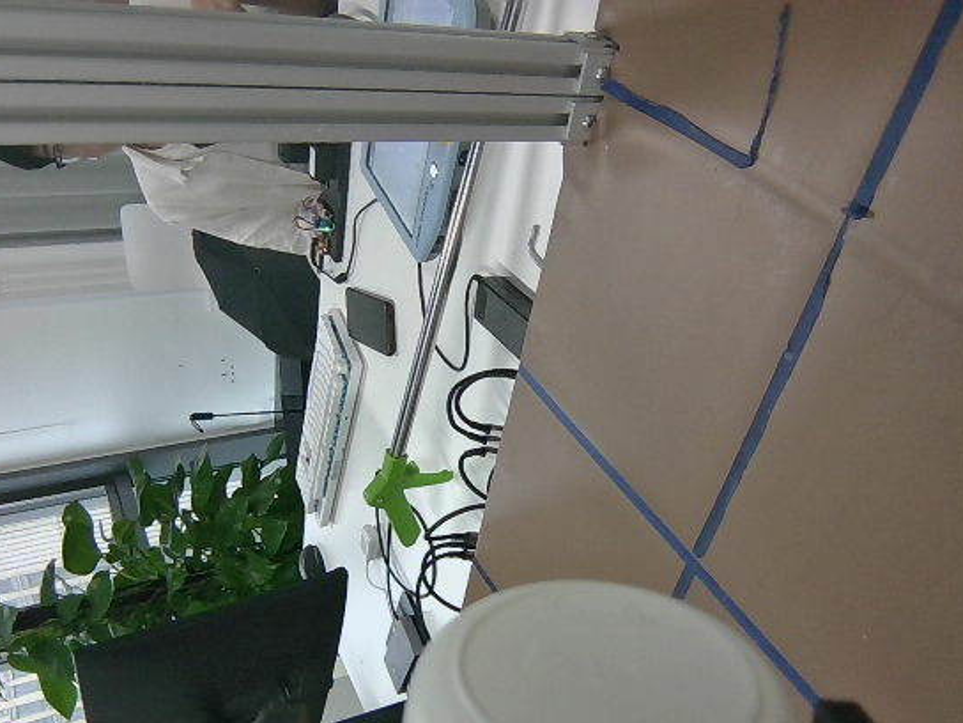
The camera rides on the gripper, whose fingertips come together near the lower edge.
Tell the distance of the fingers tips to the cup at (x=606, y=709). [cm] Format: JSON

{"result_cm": 5.6}

